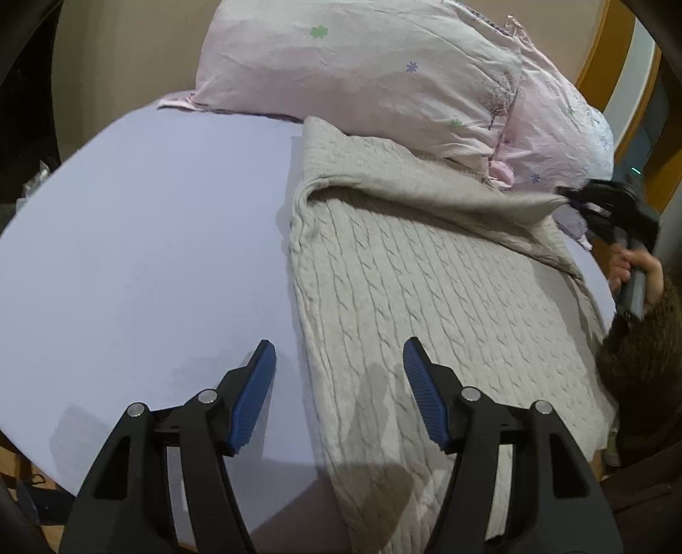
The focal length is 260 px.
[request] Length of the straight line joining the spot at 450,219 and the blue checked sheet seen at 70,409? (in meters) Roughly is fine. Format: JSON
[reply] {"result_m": null}
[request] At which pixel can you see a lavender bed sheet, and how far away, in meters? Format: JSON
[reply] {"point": [149, 256], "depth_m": 0.13}
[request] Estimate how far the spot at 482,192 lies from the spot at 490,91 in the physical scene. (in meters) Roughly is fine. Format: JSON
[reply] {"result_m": 0.18}
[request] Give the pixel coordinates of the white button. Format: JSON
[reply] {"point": null}
